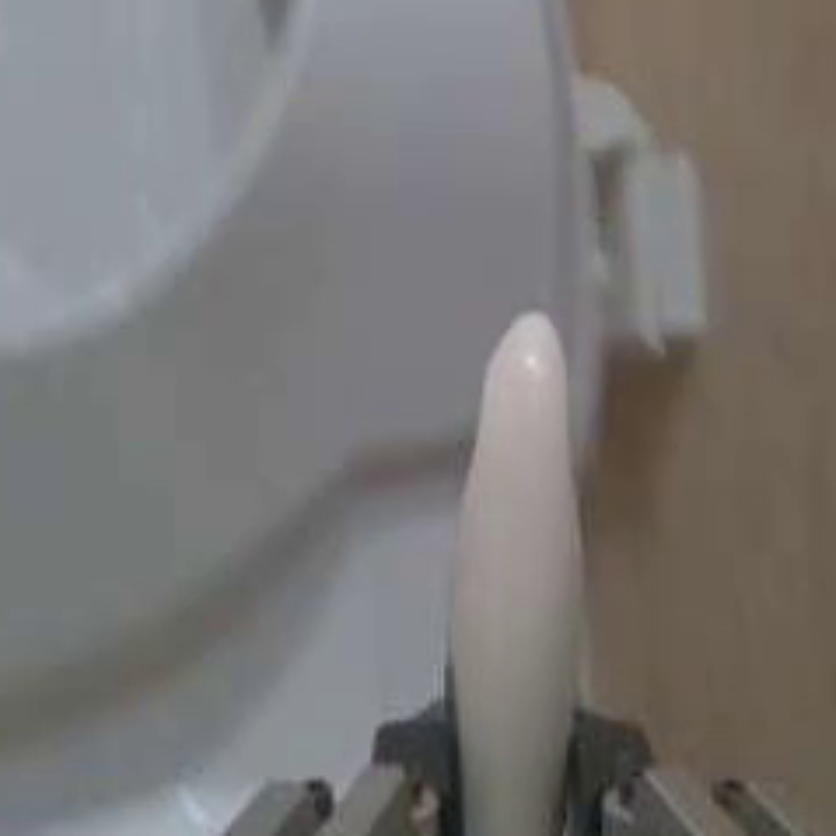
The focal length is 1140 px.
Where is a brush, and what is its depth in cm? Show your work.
Position in the image: (519, 578)
Endpoints: (452, 598), (582, 598)
Apparent size = 582 - 452 = 130 px
Actual size ≈ 2.1 cm
Depth = focal length · actual size / apparent size = 1140 · 2.1 / 130 = 18.4 cm
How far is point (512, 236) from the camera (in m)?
0.384
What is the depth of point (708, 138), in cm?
74.7
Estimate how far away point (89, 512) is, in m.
0.319
